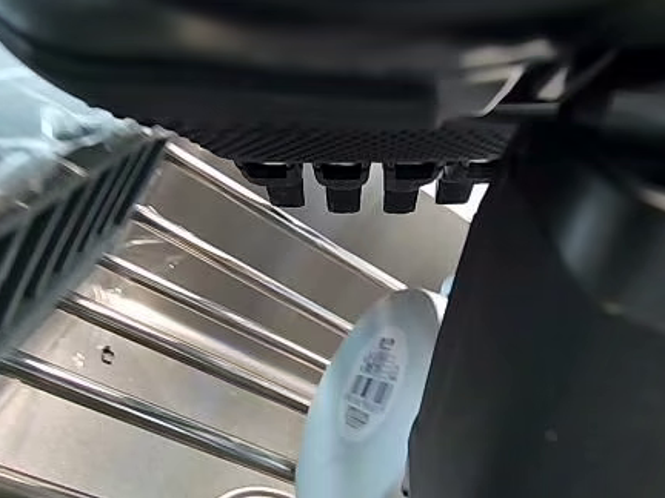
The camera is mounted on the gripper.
From the look of it, the spot at pixel x=299, y=79 is 4.9 centimetres from the camera.
The z-distance from the camera to the spot at pixel x=508, y=300 is 5.2 centimetres.
From the viewpoint of this photo, the spot at pixel x=91, y=57 is 4.9 centimetres away.
The range from the camera to the spot at pixel x=404, y=17 is 4.2 centimetres.
Relative to the camera, the spot at pixel x=654, y=223 sits at a depth of 3.9 centimetres.
